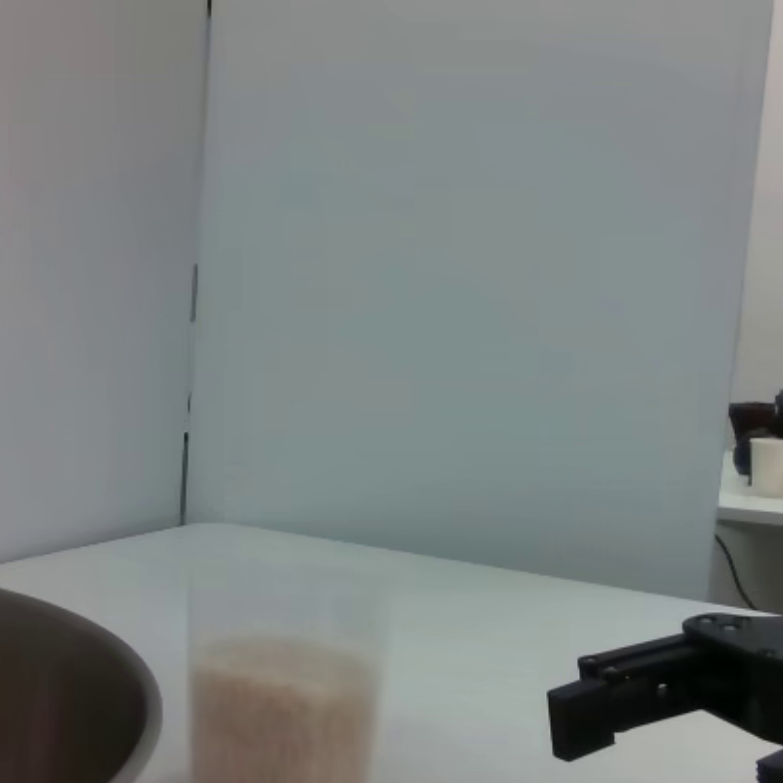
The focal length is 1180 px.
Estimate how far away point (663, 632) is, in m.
0.67
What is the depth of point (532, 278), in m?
0.84
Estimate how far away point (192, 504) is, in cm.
94.2
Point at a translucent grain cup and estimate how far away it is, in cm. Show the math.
Position in the image: (287, 634)
Endpoints: (193, 688), (379, 694)
Apparent size = √((379 − 193)² + (694 − 688)²) = 186 px
True size ≈ 6.0 cm
Depth = focal length × true size / apparent size = 1180 × 6.0 / 186 = 38.1 cm
